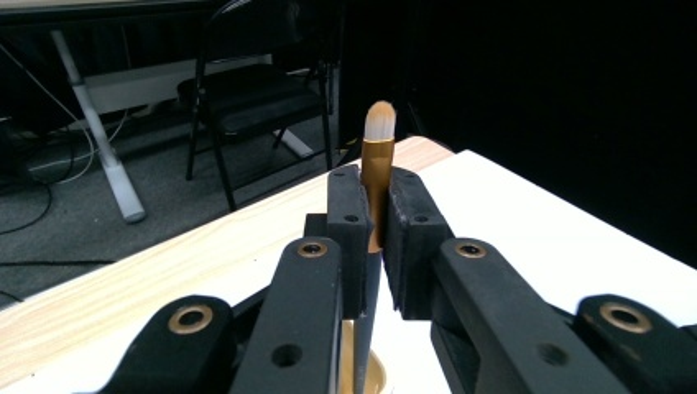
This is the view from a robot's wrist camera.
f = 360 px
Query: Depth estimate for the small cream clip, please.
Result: small cream clip not visible
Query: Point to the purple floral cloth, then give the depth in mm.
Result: not in this picture
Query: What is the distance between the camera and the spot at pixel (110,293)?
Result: about 363 millimetres
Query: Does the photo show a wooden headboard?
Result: no
